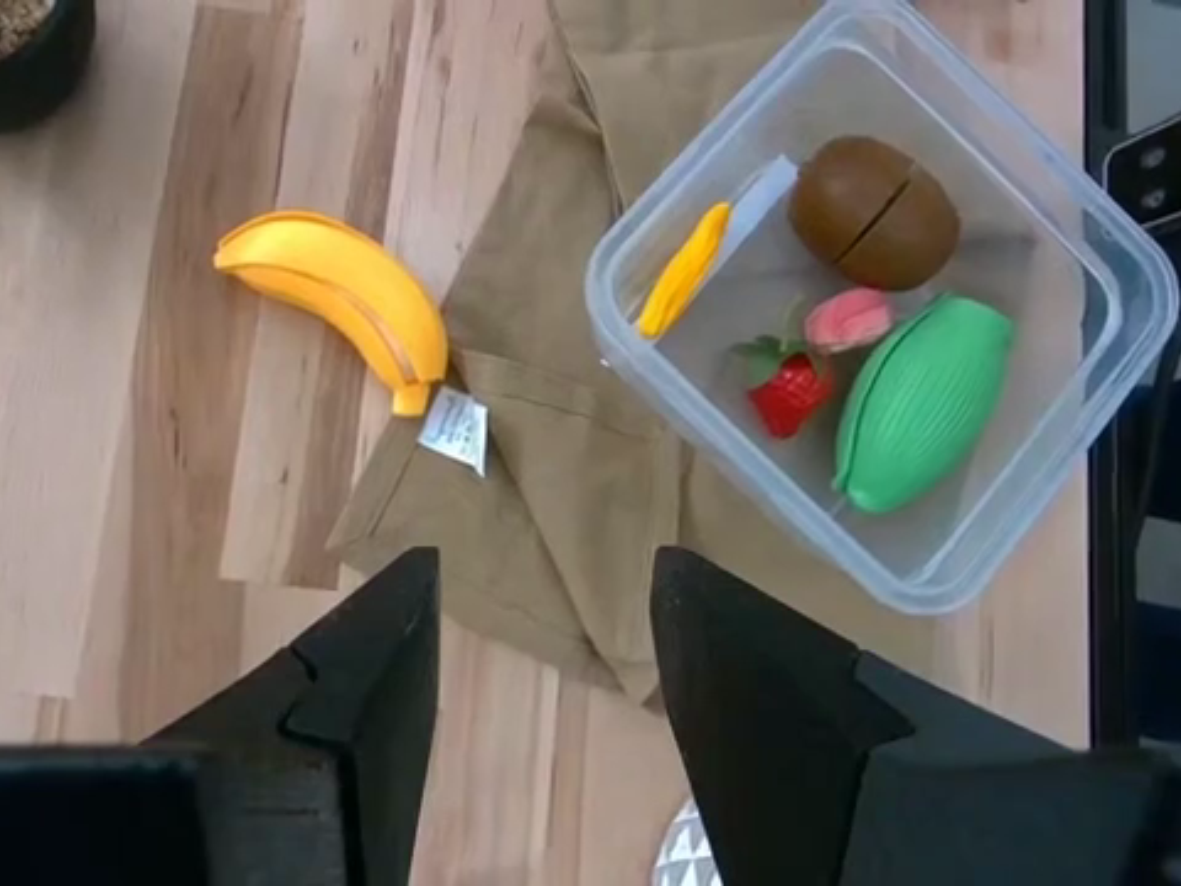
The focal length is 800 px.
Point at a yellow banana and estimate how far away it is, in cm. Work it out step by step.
Pixel: (350, 294)
Edge pixels: (255, 220), (443, 375)
Apparent size = √((443 - 255)² + (375 - 220)²) = 244 px
True size ≈ 8.9 cm
Distance from the camera = focal length × true size / apparent size = 800 × 8.9 / 244 = 29.2 cm
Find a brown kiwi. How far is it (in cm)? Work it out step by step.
Pixel: (872, 207)
Edge pixels: (813, 155), (933, 275)
Apparent size = √((933 - 813)² + (275 - 155)²) = 170 px
True size ≈ 6.6 cm
Distance from the camera = focal length × true size / apparent size = 800 × 6.6 / 170 = 31.1 cm
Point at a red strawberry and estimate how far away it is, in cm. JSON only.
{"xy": [788, 392], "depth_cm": 30.6}
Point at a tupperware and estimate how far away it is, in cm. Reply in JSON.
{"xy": [1118, 370], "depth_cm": 28.2}
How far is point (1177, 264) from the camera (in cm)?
33.2
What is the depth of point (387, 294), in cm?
28.9
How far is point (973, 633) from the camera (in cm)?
33.3
